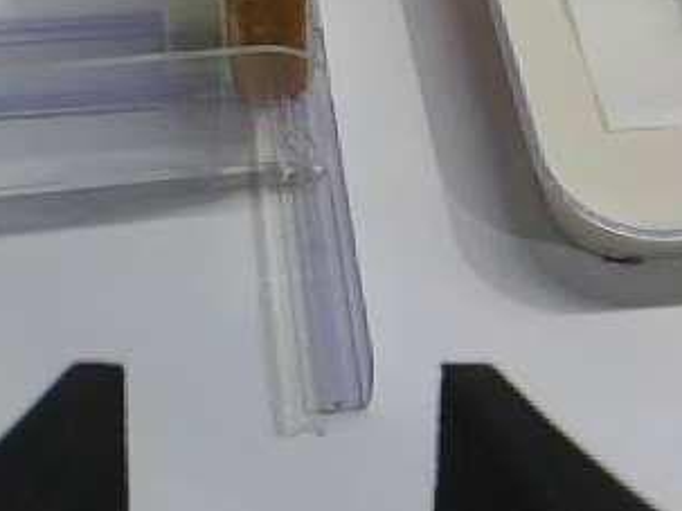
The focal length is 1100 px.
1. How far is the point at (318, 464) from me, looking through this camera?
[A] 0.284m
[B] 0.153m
[A]
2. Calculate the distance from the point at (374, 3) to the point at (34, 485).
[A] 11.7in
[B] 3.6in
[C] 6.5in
[A]
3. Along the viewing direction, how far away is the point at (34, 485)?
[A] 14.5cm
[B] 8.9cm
[B]
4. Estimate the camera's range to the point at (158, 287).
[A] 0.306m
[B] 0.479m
[A]
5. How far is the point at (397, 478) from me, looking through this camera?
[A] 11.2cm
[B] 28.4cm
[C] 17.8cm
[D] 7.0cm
[B]
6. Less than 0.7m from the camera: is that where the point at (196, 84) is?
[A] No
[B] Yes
[B]
